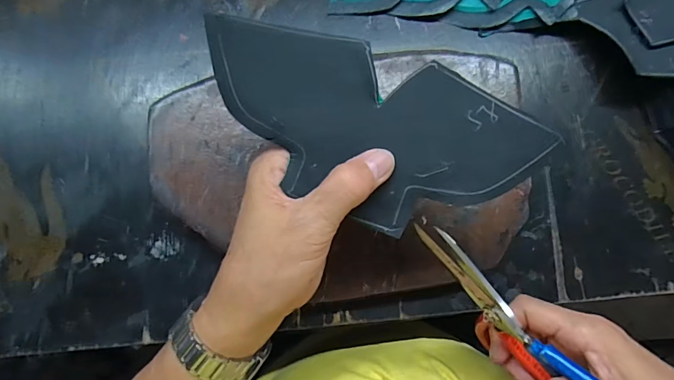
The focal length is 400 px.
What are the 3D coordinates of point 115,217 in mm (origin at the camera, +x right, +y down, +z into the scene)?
(-159, 20, 296)

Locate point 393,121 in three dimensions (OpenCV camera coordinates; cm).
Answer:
(3.1, -3.7, 21.6)

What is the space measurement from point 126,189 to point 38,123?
0.080m

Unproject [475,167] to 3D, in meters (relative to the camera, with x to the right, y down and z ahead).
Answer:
(0.073, -0.012, 0.211)

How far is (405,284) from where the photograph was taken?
0.936ft

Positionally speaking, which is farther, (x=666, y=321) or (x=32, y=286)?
(x=666, y=321)

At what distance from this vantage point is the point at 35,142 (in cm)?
29.8

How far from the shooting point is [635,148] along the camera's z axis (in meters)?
0.322

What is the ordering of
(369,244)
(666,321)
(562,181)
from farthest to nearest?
(666,321) → (562,181) → (369,244)

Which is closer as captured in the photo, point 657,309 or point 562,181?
point 562,181

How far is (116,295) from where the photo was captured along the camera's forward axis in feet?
0.956

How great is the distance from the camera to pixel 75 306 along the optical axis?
290 millimetres

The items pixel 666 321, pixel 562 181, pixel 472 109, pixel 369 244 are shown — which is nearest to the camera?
pixel 472 109

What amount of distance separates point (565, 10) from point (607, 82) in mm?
70

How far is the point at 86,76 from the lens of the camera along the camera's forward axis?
306 millimetres

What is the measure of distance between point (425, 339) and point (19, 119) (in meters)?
0.360

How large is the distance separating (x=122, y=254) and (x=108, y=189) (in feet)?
0.159

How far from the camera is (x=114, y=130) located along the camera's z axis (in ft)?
0.987

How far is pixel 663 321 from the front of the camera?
108.0cm

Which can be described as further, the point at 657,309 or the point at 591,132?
the point at 657,309

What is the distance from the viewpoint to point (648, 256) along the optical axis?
1.027 feet

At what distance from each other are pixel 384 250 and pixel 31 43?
0.304 metres

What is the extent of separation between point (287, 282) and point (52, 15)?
11.09 inches
